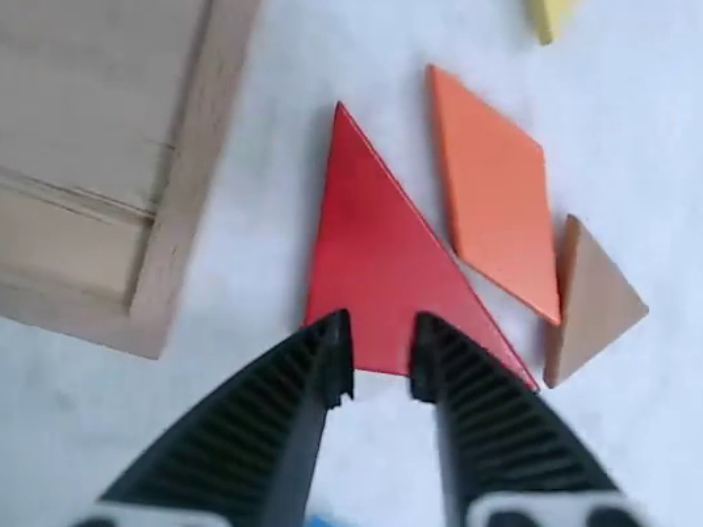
Point 569,117 and the red triangle located at 373,264 sit about 6.2 centimeters from each other.
The image puts the red triangle located at 373,264 at a depth of 15.3 centimeters.
From where the picture was taken, point 569,117 is about 14.8 centimeters away.
